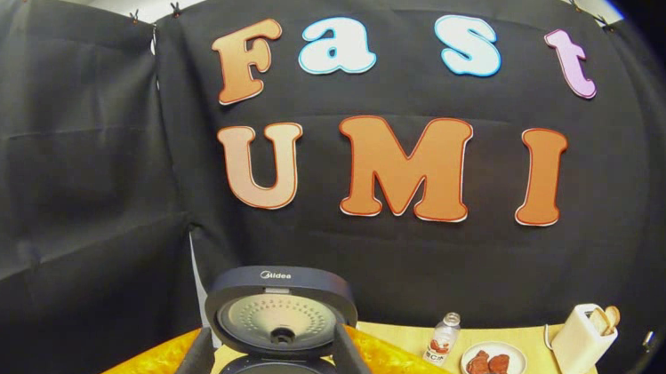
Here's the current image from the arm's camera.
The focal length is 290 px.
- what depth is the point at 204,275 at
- 1.120 meters
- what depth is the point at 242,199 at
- 0.974 meters
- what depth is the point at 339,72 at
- 0.798 meters
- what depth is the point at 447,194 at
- 0.734 meters
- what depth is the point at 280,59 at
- 0.854 meters
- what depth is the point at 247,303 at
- 0.374 meters
